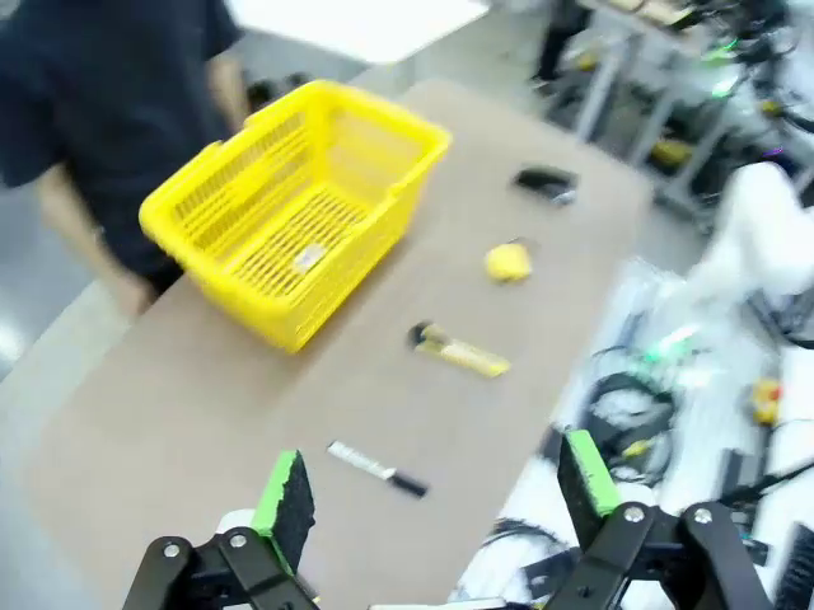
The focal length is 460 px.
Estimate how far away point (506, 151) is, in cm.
89.4
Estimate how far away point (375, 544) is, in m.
0.514
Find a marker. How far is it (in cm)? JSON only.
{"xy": [378, 469], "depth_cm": 55.9}
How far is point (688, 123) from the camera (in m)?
2.320
